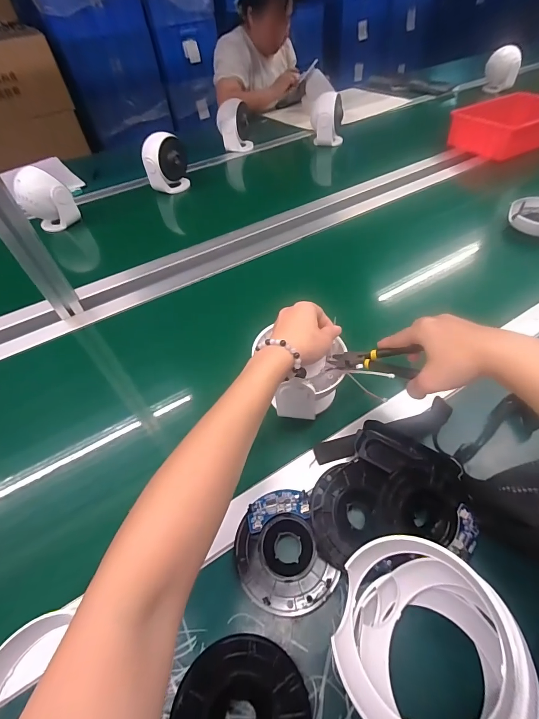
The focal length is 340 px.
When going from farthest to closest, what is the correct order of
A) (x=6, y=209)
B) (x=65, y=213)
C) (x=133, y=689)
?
(x=65, y=213) → (x=6, y=209) → (x=133, y=689)

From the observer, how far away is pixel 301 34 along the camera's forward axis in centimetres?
210.7

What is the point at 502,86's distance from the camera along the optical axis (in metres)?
1.24

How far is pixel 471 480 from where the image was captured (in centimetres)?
35.5

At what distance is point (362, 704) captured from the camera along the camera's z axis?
23.3cm

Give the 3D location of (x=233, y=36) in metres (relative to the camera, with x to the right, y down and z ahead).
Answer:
(-0.134, -1.197, 1.216)

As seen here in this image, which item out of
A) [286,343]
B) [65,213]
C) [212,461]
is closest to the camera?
[212,461]

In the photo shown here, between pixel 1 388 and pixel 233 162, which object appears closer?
pixel 1 388

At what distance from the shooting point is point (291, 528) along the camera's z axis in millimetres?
350

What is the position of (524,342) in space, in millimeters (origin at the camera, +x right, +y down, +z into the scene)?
(187, -13, 243)

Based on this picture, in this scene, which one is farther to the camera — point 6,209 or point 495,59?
point 495,59

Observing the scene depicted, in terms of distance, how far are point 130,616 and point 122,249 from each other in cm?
93.4

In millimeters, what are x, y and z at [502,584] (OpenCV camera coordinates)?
(219, 210, 318)

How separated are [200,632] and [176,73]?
266.9cm

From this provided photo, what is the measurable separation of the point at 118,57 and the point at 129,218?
1.71 m

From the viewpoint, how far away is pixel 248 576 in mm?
328

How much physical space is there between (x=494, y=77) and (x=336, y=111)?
74.9cm

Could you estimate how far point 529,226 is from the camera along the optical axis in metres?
0.64

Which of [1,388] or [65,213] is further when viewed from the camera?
[65,213]

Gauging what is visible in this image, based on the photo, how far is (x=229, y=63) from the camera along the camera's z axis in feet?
4.08

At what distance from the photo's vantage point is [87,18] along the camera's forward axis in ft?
5.49

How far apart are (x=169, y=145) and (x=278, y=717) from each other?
1031 millimetres

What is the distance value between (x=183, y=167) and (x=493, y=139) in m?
0.83
